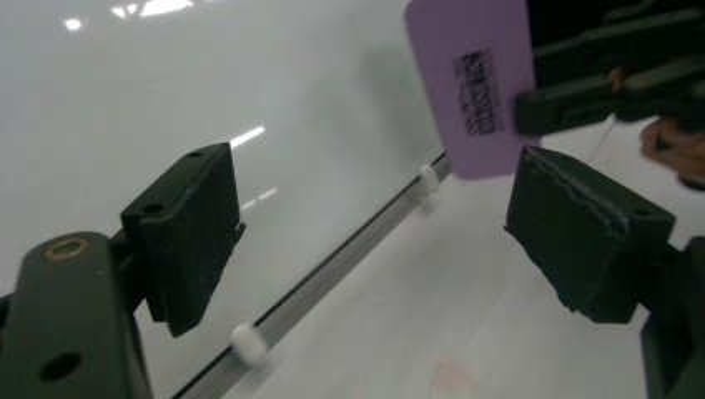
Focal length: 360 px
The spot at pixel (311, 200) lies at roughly 212 millimetres from the camera.
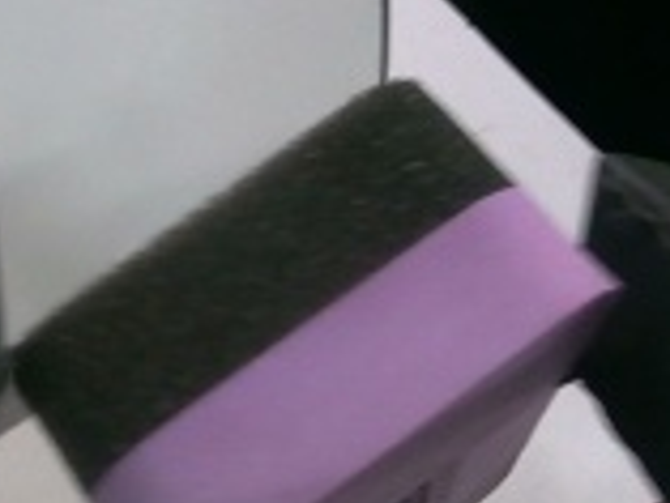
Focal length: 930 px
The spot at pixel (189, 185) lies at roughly 227 millimetres from the camera.
